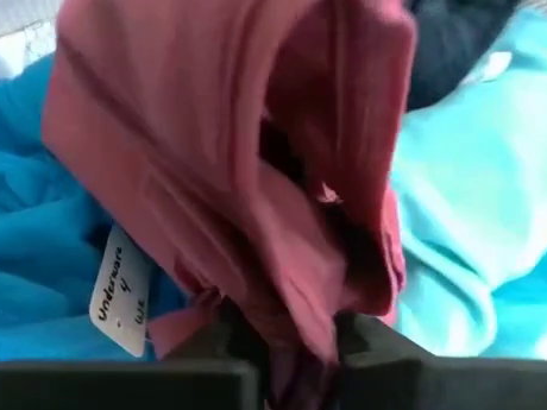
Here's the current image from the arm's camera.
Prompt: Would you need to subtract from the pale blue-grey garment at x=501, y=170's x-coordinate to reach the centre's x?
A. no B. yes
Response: B

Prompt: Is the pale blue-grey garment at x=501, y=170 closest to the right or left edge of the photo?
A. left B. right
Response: B

